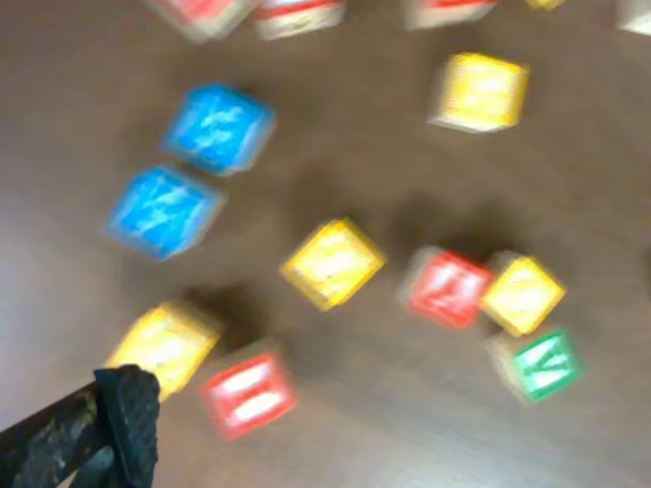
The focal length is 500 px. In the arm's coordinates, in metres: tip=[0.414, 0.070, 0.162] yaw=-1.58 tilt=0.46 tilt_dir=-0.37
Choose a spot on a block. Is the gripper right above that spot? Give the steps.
Block: pixel (336, 260)
Where the gripper would land: (347, 277)
Error right in the picture ~ -0.005 m
Error up in the picture ~ 0.008 m
Picture right, in the arm's axes = (cos(yaw), sin(yaw)) = (cos(-1.58), sin(-1.58)) = (-0.009, -1.000)
Picture up, in the arm's axes = (-sin(yaw), cos(yaw)) = (1.000, -0.009)
Move = error right * picture right + error up * picture up = -0.005 * (-0.009, -1.000) + 0.008 * (1.000, -0.009) = (0.008, 0.005) m
New position = tip + move = (0.414, 0.070) + (0.008, 0.005) = (0.422, 0.075) m
Length of the move = sqrt(0.008**2 + 0.005**2) = 0.009 m
Lined up (within 0.02 m)? 0.009 < 0.02, so yes
